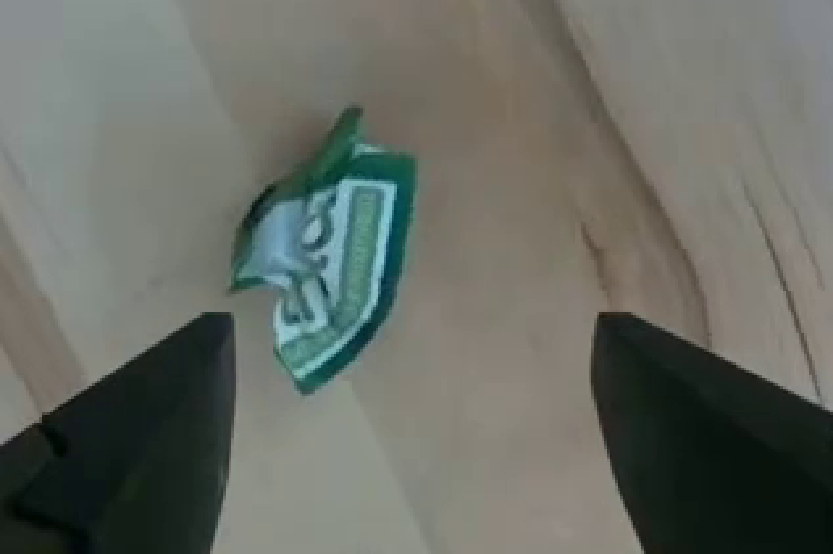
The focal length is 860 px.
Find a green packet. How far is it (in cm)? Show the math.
Position in the image: (324, 229)
Endpoints: (269, 187), (390, 308)
Size in the image = √((390 - 269)² + (308 - 187)²) = 171 px
Actual size ≈ 2.6 cm
Depth = focal length · actual size / size in the image = 860 · 2.6 / 171 = 13.1 cm
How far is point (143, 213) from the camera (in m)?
0.141
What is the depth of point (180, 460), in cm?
8.1
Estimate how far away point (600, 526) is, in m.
0.144
